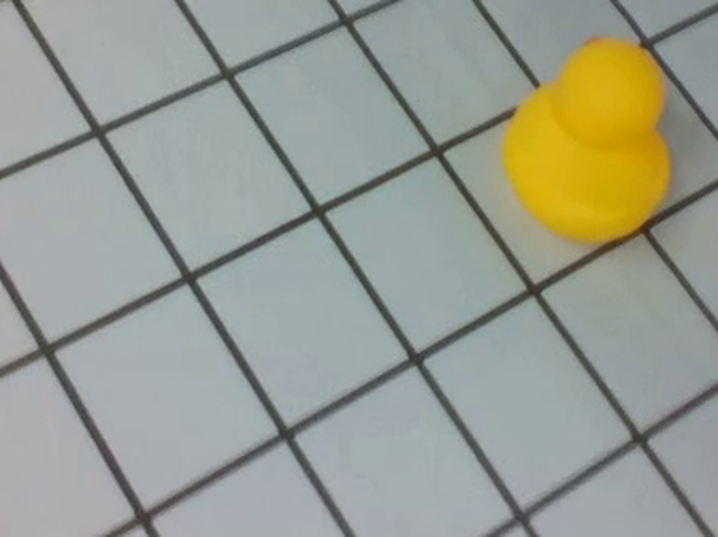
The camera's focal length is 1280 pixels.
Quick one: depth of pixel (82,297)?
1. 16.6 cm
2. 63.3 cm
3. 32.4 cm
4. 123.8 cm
3
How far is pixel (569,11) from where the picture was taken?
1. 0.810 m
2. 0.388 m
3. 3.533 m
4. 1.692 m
2
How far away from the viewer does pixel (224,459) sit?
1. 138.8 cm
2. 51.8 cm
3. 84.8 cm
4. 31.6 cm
4
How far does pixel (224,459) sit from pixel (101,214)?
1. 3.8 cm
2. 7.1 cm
2
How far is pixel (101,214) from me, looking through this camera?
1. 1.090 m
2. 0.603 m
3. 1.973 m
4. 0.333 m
4
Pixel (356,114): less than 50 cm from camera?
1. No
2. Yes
2
